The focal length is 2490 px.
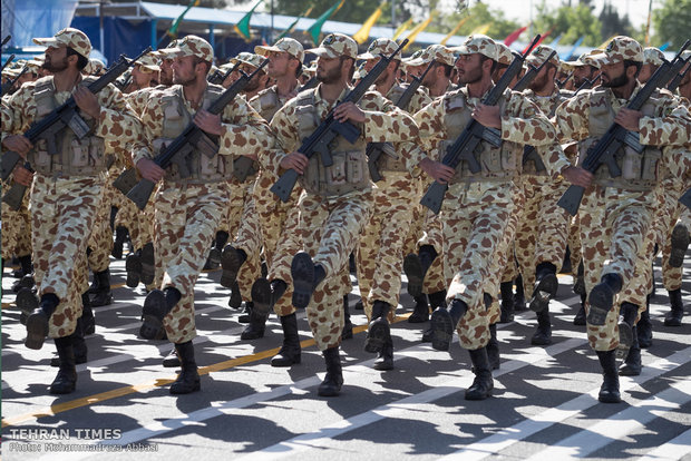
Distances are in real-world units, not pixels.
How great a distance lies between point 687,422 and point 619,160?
2.57 m

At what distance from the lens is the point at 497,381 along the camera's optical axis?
16772mm

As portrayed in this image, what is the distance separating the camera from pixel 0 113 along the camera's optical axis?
17.3 meters

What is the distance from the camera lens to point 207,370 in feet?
58.2

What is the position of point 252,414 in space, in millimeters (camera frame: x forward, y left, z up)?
(14820, 555, -1100)

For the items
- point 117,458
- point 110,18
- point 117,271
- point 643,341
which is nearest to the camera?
point 117,458

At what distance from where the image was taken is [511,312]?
2203 cm

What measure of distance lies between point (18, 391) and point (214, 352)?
3.19m

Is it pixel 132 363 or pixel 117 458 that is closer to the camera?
pixel 117 458

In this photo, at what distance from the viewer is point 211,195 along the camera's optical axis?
54.8 feet

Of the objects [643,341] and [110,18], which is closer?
[643,341]

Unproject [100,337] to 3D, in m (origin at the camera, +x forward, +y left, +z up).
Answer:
(20.51, 2.02, -0.89)

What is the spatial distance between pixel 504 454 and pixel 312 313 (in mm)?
3333

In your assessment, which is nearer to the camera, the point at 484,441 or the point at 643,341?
the point at 484,441

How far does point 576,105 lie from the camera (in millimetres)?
16696

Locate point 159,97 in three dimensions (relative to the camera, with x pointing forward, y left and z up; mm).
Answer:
(16957, 1266, 909)

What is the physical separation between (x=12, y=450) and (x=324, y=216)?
3964 millimetres

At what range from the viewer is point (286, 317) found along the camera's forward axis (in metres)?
18.3

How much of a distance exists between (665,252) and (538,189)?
4.12ft

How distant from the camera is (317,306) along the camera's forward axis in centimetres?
1596

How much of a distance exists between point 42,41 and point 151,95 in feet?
2.96

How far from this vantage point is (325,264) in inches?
605

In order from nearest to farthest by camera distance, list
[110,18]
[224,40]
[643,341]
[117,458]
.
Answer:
[117,458], [643,341], [110,18], [224,40]
